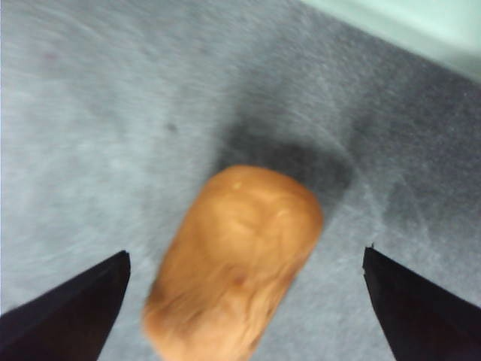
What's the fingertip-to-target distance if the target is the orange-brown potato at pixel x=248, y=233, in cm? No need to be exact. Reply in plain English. The gap is 2 centimeters.
